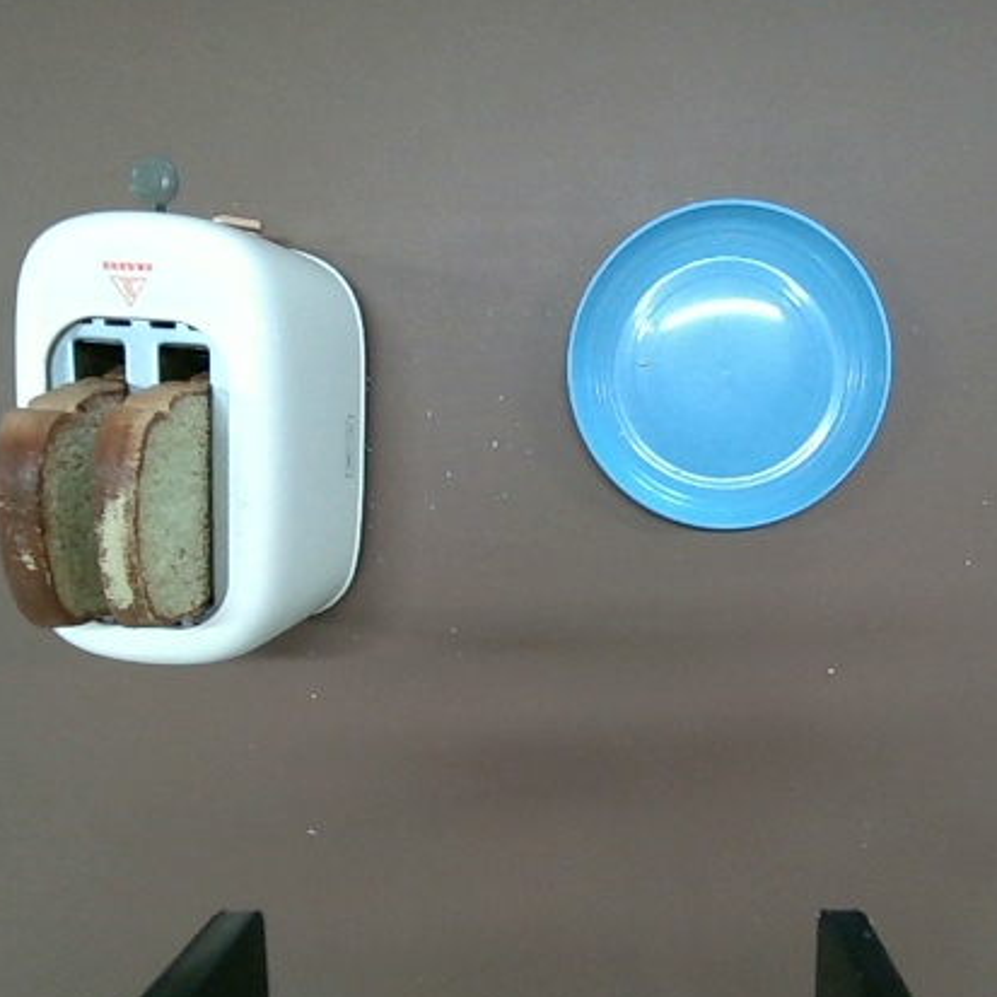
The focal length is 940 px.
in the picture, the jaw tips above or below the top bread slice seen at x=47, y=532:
below
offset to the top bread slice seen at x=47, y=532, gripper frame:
22.5 centimeters to the left, 6.1 centimeters up, 23.3 centimeters forward
